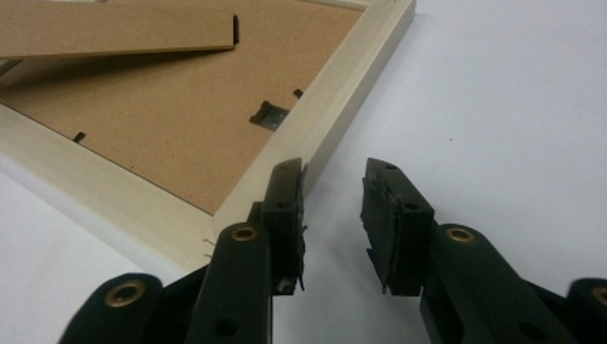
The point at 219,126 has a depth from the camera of 0.152 meters.
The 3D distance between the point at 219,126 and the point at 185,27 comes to 0.080 meters.
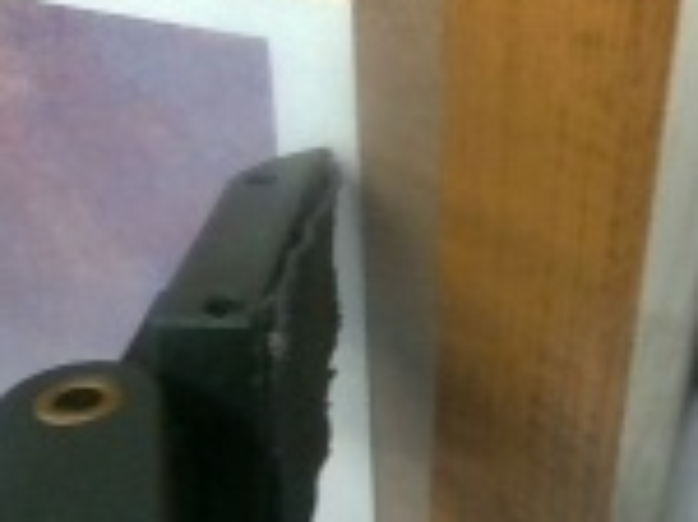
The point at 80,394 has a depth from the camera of 0.070 meters.
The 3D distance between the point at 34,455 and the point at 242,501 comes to 0.016 meters.
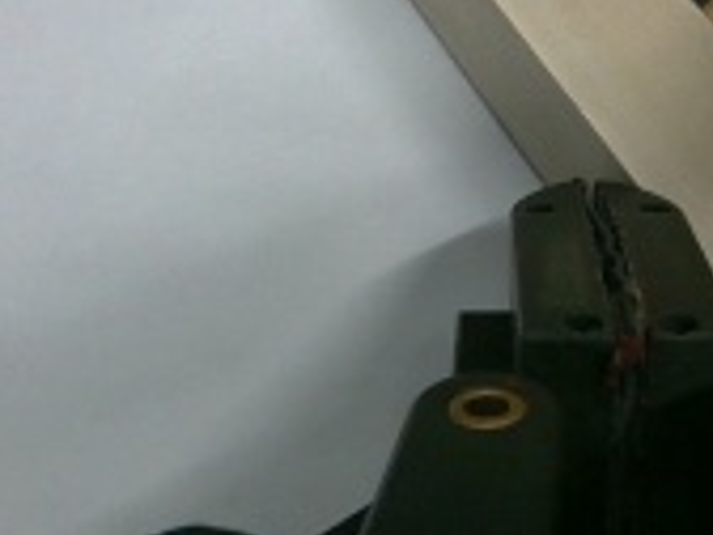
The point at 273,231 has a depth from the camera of 0.134 meters.
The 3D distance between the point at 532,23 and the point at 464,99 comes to 0.025 meters.
